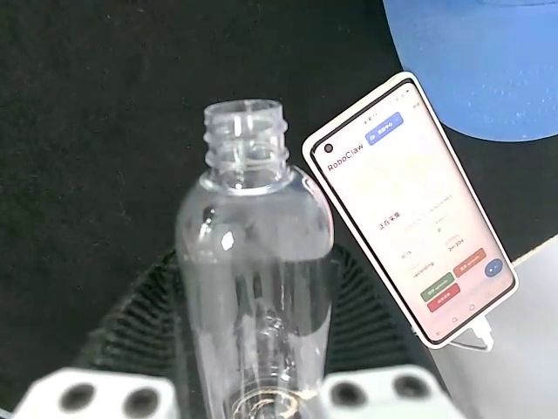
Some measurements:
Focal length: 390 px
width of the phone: 2.9 in
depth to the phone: 9.2 in
